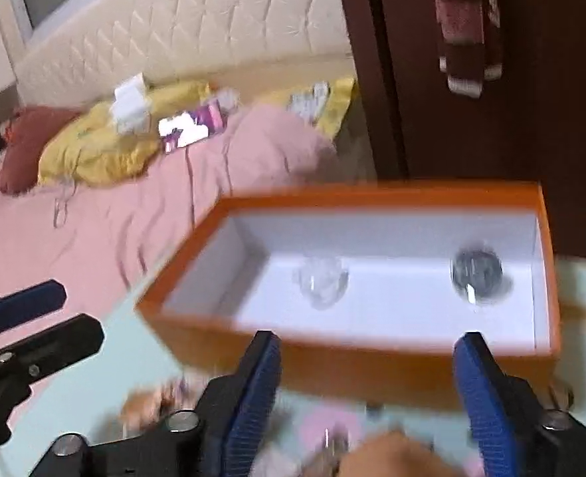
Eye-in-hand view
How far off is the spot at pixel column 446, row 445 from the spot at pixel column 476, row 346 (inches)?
~4.8 inches
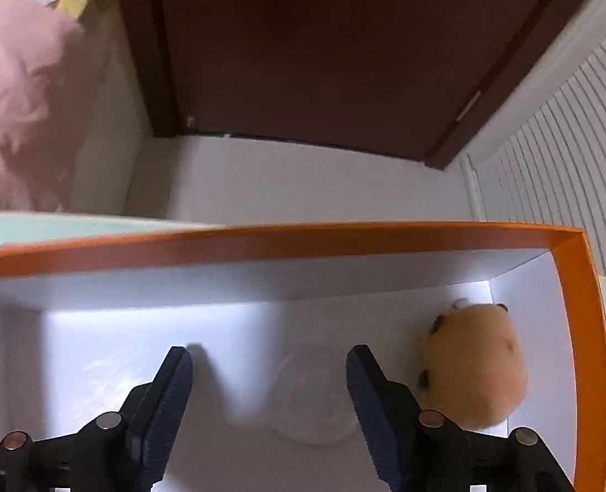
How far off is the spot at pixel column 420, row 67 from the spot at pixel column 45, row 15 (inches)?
~26.1 inches
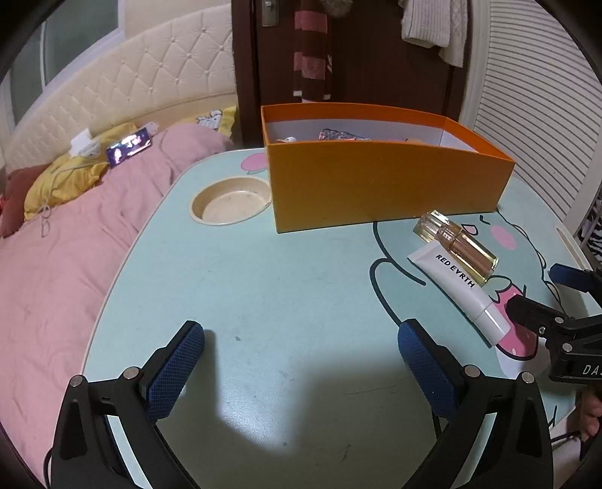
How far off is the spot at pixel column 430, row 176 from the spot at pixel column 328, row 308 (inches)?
~4.8 inches
